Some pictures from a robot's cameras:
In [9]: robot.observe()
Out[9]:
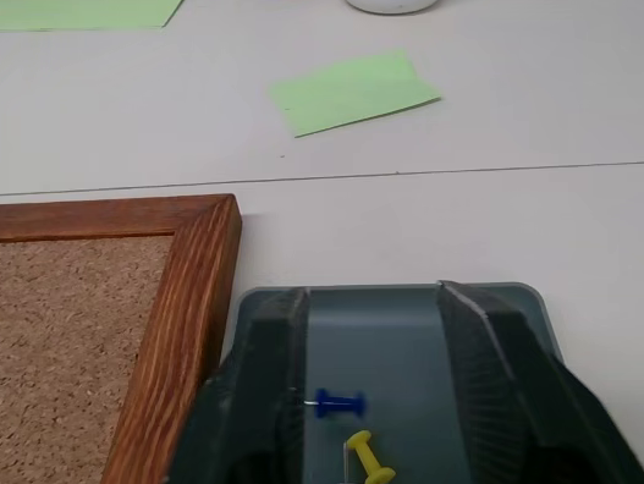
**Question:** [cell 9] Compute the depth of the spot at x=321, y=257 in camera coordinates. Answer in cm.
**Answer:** 17.6

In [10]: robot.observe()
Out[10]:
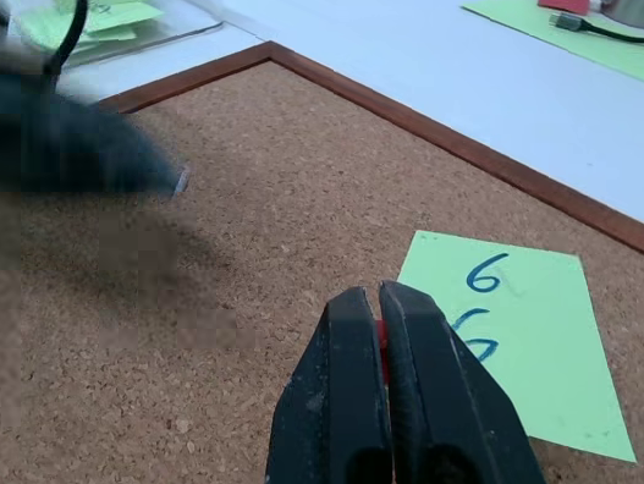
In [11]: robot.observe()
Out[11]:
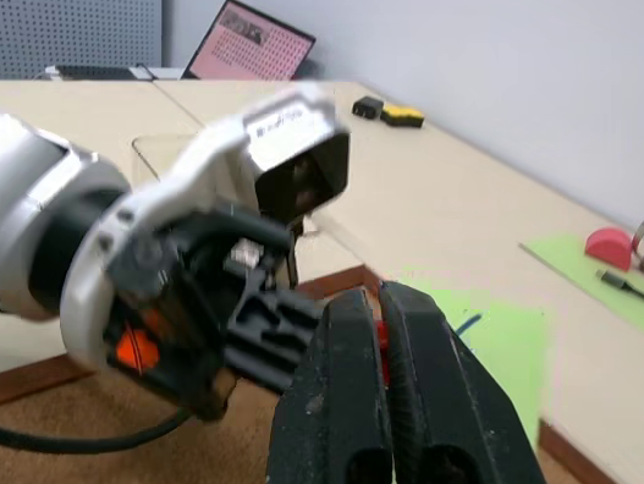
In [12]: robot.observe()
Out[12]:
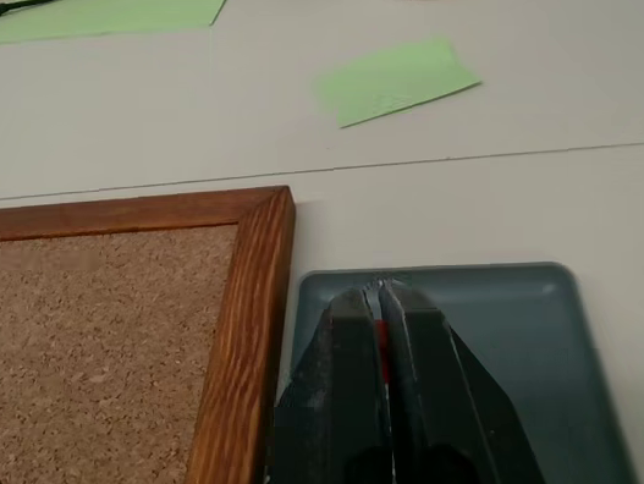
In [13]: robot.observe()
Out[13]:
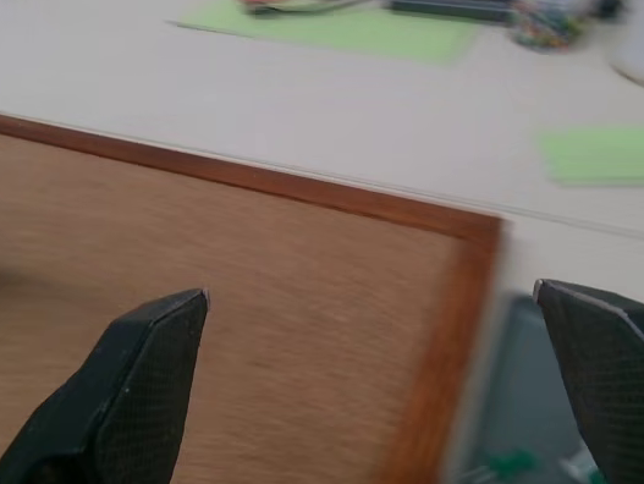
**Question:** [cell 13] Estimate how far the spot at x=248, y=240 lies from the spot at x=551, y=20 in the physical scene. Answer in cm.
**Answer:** 33.1

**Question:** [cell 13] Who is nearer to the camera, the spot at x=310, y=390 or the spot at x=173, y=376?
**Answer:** spot at x=173, y=376

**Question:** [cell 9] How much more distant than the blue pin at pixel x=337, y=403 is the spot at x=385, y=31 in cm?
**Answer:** 17.3

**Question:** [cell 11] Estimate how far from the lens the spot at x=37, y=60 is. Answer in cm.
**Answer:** 110.2

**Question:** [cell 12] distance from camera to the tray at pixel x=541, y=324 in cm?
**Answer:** 15.6

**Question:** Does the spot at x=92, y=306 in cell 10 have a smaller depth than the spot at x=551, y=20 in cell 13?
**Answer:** yes

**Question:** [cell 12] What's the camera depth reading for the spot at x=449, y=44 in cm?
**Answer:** 28.6

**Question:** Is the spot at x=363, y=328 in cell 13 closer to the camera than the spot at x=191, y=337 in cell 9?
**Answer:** no

